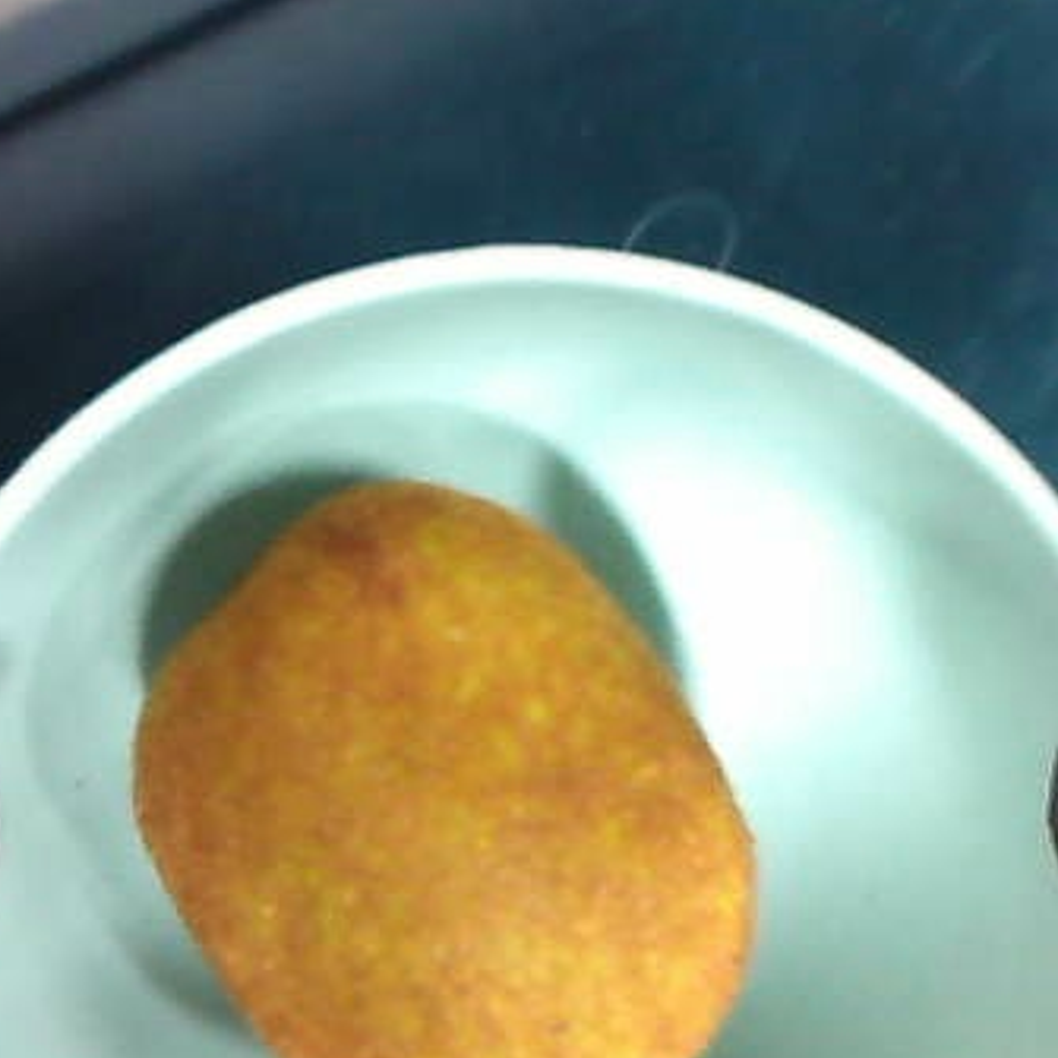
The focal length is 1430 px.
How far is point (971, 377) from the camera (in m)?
0.194
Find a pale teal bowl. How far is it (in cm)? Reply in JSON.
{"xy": [917, 633], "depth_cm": 16.5}
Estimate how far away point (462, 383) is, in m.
0.168
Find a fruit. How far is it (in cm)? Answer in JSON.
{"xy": [440, 825], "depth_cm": 14.2}
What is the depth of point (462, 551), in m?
0.153
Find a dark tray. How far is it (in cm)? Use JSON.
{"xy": [440, 90], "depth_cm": 19.1}
